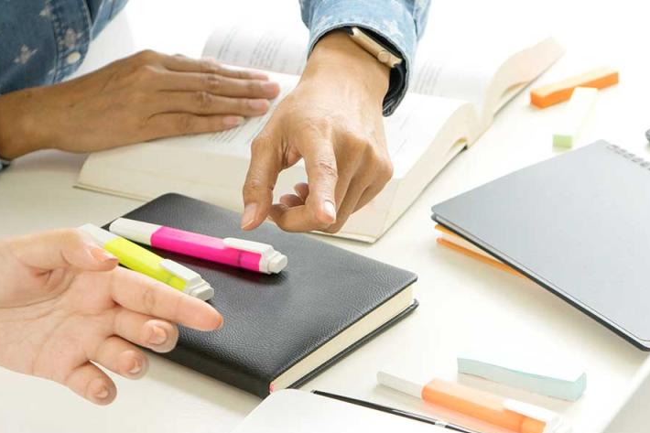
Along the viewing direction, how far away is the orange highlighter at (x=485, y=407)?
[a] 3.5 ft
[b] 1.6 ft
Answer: a
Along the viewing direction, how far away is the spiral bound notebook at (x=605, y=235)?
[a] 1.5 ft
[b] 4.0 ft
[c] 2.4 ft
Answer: b
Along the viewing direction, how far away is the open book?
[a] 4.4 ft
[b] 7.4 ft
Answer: a
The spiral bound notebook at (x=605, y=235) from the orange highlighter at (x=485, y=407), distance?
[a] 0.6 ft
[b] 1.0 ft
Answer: a
